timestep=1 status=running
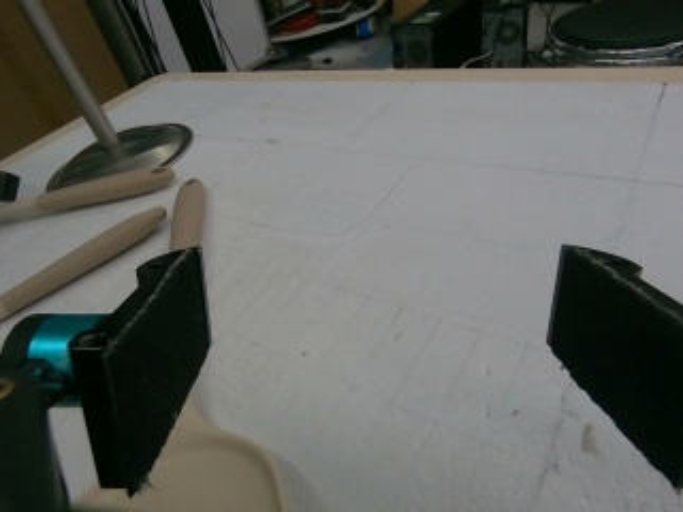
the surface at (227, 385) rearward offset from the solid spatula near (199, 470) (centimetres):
3.2
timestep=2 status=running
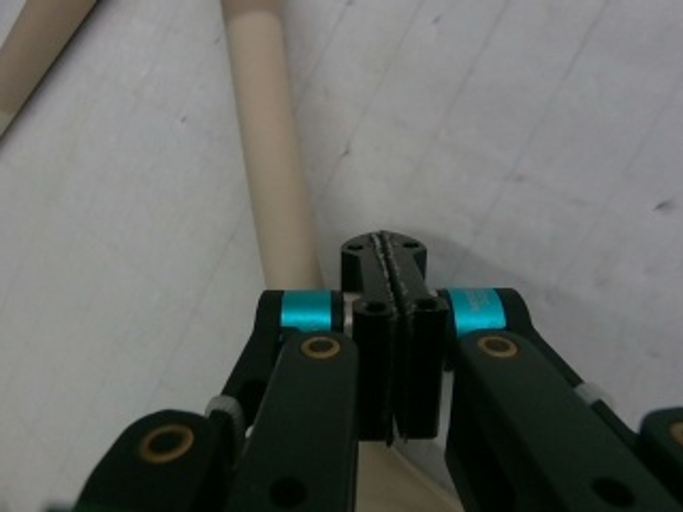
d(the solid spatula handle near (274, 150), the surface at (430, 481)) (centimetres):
8.3
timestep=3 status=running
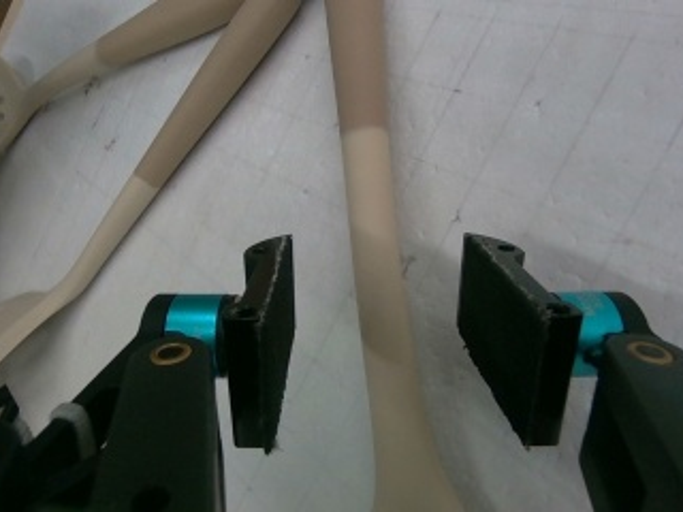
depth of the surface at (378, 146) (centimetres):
14.4
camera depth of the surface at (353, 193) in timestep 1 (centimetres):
31.1
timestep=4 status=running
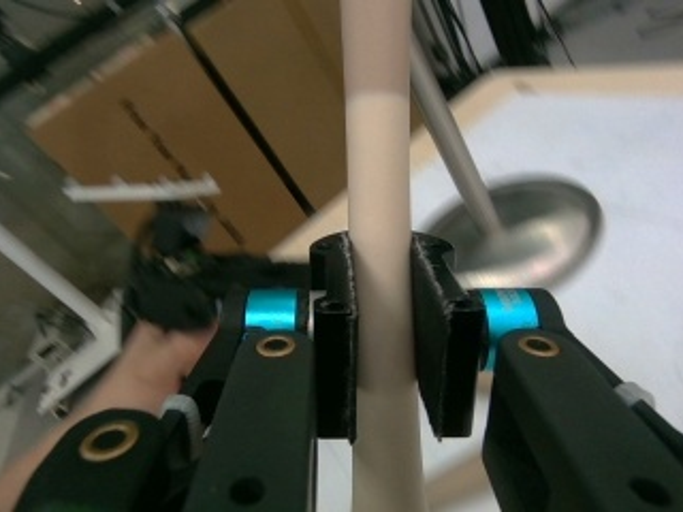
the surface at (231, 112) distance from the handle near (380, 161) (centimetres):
181.9
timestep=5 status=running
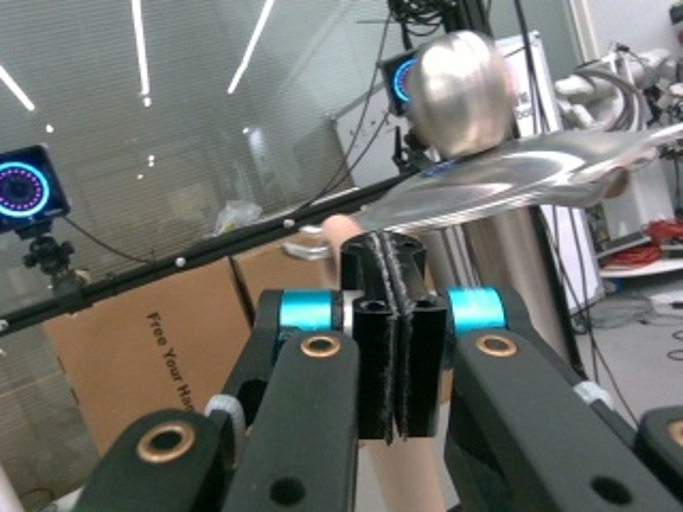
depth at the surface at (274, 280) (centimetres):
176.8
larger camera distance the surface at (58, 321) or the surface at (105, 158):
surface at (105, 158)
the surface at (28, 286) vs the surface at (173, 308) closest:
surface at (173, 308)
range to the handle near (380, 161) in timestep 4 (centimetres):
9.8
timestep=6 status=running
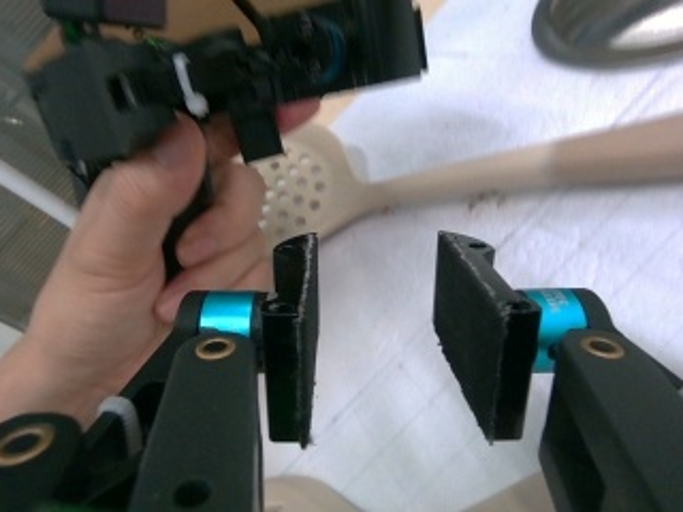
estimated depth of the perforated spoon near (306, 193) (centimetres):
26.7
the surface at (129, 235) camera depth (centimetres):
15.0
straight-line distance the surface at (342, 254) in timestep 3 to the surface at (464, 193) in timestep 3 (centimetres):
4.3
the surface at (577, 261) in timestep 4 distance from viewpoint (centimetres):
30.1
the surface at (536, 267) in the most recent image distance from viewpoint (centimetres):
15.6
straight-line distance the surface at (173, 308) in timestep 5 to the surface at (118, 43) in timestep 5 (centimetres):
155.5
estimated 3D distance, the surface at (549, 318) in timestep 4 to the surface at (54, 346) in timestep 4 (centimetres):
243.4
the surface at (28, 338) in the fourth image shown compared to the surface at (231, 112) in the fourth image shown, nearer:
surface at (231, 112) in the fourth image shown
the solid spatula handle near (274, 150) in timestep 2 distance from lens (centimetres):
11.8
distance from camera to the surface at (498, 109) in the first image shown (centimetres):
35.4
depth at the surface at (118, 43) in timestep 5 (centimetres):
233.2
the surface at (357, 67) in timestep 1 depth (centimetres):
247.3
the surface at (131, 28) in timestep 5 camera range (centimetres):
235.4
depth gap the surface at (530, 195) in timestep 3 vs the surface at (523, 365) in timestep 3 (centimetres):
4.7
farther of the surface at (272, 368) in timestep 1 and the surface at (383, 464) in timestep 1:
surface at (272, 368) in timestep 1
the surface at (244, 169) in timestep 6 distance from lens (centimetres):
18.7
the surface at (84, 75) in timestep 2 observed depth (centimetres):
16.1
